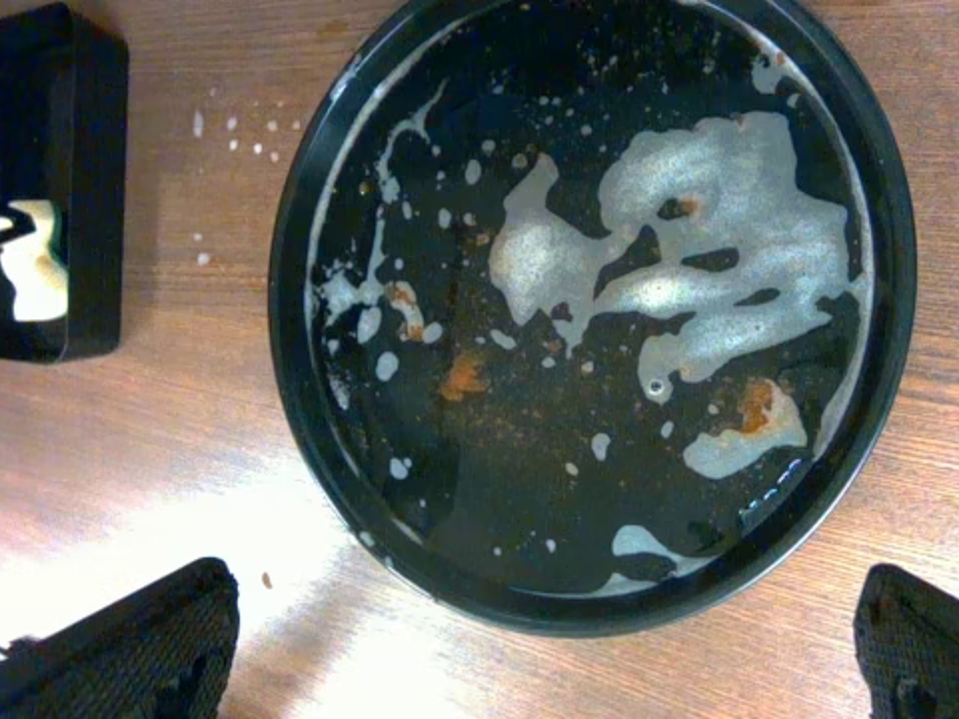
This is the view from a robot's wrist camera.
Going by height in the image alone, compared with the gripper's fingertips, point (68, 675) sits lower.
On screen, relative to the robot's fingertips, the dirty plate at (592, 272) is higher.
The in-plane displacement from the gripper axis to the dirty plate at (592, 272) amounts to 2.4 centimeters to the right and 3.1 centimeters down.
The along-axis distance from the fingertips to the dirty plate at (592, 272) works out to 26.0 centimeters.
